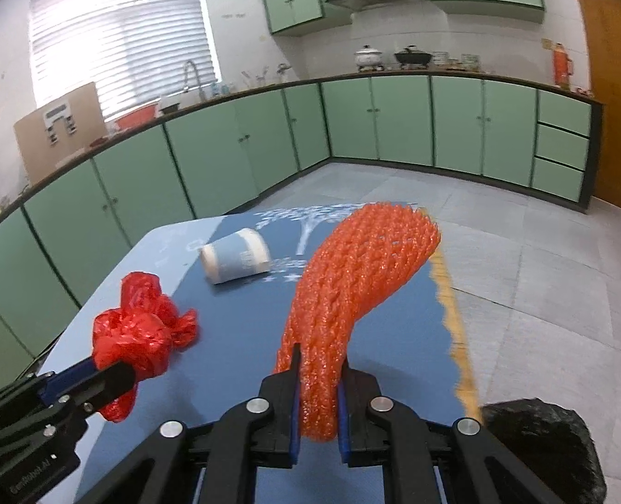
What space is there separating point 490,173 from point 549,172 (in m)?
0.449

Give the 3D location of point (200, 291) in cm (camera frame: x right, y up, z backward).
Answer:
(-14.2, -4.9, -34.3)

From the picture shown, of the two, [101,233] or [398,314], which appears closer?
[398,314]

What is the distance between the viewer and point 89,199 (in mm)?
1078

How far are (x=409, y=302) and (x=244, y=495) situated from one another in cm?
25.3

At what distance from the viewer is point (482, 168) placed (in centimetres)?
163.1

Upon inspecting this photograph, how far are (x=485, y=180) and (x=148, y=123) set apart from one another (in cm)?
212.3

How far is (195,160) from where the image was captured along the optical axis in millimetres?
1504

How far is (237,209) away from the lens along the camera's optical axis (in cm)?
185.3

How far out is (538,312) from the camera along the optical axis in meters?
0.759

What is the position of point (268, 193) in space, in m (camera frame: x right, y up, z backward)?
(-0.309, 0.428, -2.027)

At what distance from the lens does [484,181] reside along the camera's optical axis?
5.477 ft

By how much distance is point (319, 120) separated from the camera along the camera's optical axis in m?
2.224

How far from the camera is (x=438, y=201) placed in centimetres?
155.2

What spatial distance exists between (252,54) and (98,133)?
1.590m

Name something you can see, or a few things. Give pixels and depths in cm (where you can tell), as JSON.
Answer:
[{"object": "blue-and-white paper cup", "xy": [235, 255], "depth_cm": 32.9}, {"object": "tiled floor", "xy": [548, 264], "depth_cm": 93.8}, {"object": "orange foam net sleeve", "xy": [350, 283]}, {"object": "black bag", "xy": [543, 453]}]

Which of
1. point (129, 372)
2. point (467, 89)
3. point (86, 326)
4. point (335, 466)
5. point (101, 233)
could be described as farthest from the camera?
point (467, 89)

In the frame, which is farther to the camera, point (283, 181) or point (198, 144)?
point (283, 181)
